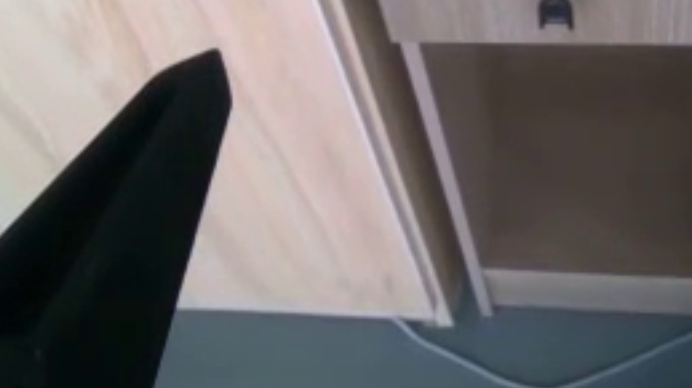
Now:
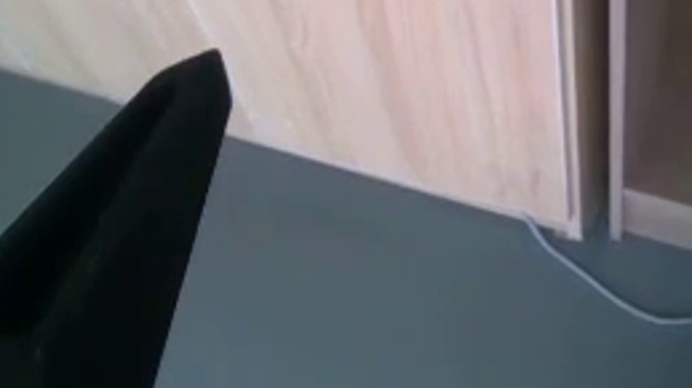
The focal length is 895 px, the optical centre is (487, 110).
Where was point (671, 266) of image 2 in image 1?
[549, 330]
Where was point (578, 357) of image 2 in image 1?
out of view
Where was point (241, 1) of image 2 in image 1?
[22, 176]
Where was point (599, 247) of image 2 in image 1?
[472, 329]
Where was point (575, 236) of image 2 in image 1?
[446, 323]
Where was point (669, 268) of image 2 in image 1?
[547, 334]
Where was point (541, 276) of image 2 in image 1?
[420, 374]
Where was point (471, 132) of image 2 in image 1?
[310, 253]
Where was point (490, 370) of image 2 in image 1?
out of view
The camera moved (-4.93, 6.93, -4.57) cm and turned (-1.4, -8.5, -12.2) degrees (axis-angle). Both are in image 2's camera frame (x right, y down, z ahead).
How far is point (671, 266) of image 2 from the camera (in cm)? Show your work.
Same point in image 1: (549, 330)
Lens distortion: small
With the camera's turn undone = (549, 330) rotated by (1.4, 8.5, 12.2) degrees = (636, 333)
Disparity in y = 333 - 266 = 67 px
Pixels from centre = 333 - 110 = 223 px
Depth = (focal length * move down - pixels from centre * move ahead) / disparity = (895 * 6.93 - 223 * (-4.57)) / 67 = (6202.35 - (-1019.11)) / 67 = 7221.46 / 67 = 107.8 cm
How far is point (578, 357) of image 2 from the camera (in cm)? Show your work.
Same point in image 1: out of view, so can't triangulate
Depth ≈ 101.8 cm
